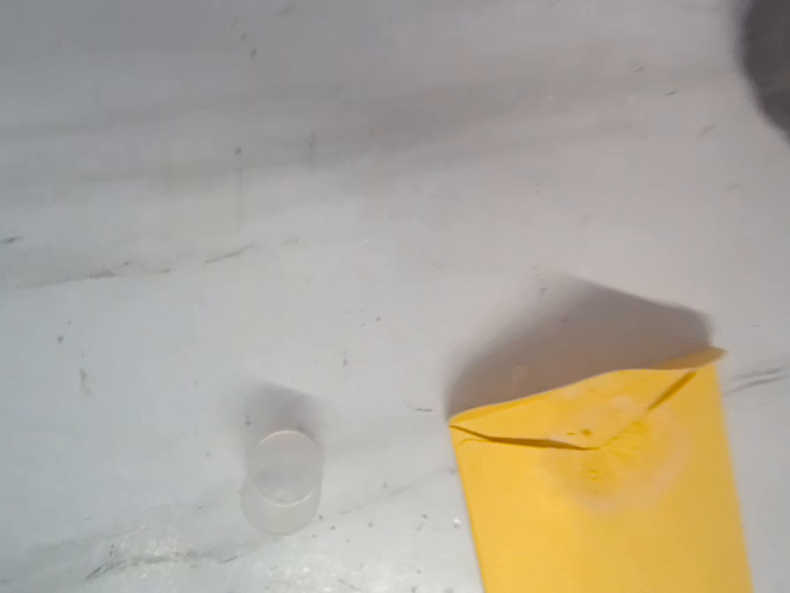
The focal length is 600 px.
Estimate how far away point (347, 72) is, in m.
0.210
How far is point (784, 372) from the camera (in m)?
0.247
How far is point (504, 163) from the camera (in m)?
0.221
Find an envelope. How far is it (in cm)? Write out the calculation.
Pixel: (593, 466)
Edge pixels: (478, 558), (738, 501)
Apparent size = √((738 - 478)² + (558 - 501)²) = 266 px
Physical size ≈ 11.0 cm
Depth = focal length · physical size / apparent size = 600 · 11.0 / 266 = 24.8 cm
